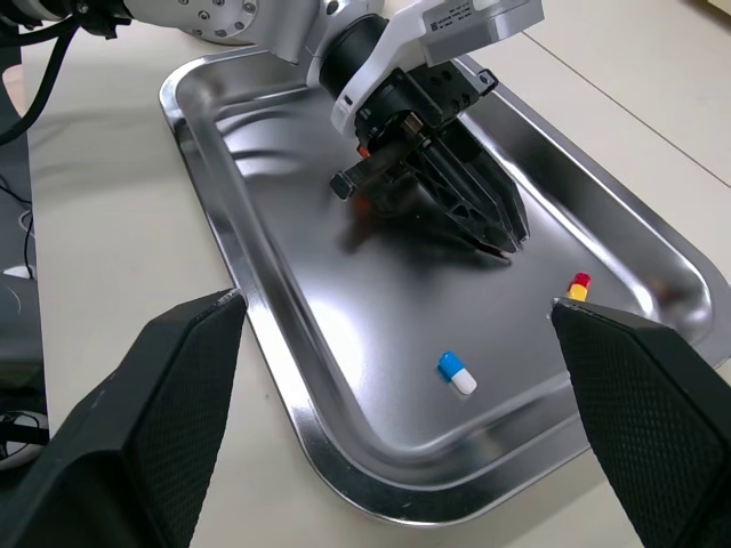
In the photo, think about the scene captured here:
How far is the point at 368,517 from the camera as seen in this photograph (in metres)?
0.163

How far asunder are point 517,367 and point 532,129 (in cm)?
15.3

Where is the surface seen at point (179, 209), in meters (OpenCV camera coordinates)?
(-0.105, -0.039, 0.248)

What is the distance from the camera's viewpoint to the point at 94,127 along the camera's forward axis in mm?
284

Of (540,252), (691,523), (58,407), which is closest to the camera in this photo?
(691,523)

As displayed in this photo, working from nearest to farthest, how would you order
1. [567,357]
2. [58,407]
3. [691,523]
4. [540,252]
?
1. [691,523]
2. [567,357]
3. [58,407]
4. [540,252]

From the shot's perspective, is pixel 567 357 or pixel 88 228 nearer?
pixel 567 357

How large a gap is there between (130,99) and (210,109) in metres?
0.060

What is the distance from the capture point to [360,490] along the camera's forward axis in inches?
5.75

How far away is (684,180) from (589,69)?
135 mm

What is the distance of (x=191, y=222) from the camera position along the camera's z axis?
24.3 cm

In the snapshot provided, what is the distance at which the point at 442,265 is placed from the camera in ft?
0.766

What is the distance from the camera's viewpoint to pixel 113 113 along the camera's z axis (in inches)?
11.54

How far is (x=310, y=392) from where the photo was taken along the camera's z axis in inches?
6.58

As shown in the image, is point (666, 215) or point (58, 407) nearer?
point (58, 407)

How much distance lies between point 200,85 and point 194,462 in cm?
27.8

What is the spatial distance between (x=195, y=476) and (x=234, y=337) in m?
0.030

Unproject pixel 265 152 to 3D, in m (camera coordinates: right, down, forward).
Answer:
(-0.064, -0.078, 0.276)

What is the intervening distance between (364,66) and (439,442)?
6.79 inches

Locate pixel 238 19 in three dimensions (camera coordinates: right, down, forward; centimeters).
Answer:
(-6.9, -13.6, 23.2)

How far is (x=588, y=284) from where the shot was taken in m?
0.231

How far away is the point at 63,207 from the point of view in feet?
0.801

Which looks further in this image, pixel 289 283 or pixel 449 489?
pixel 289 283
